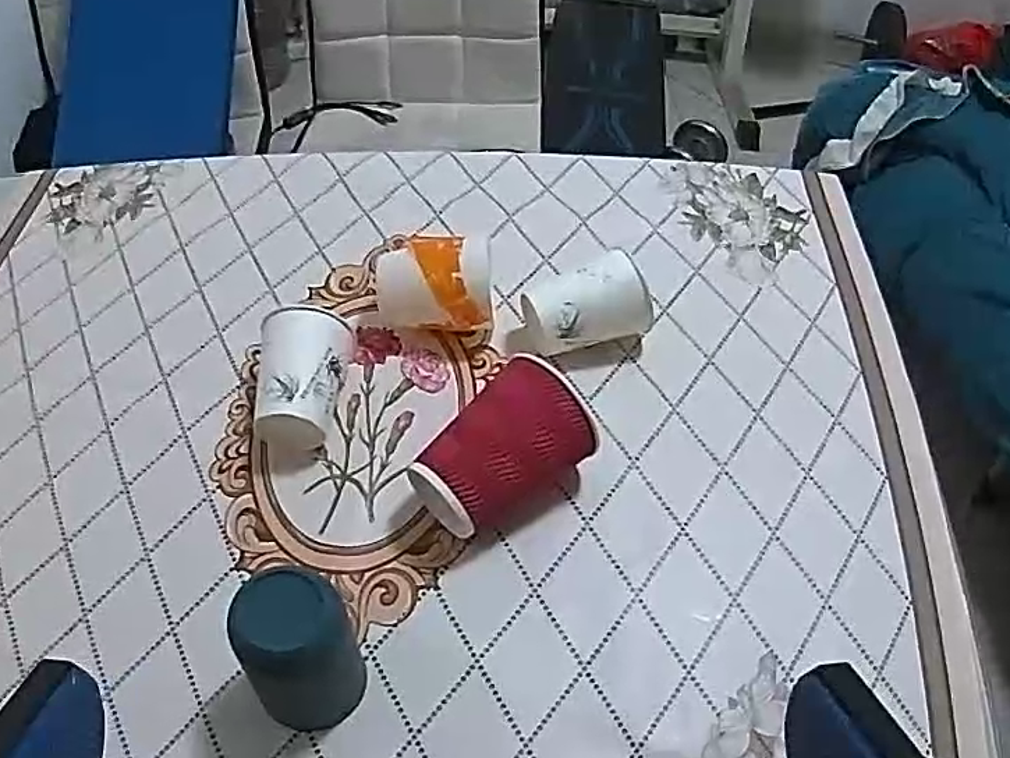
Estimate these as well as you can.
<question>Would a gripper nudging the white cup at pixel (298, 374) straight to the image's vertical midline push it right or left?
A: right
B: left</question>
<answer>A</answer>
<question>Suppose a coordinate system puts the red ribbed cup at pixel (507, 460) at a lower x than the white cup at pixel (298, 374). Toward which image side, left or right, does x increase?
A: left
B: right</question>
<answer>A</answer>
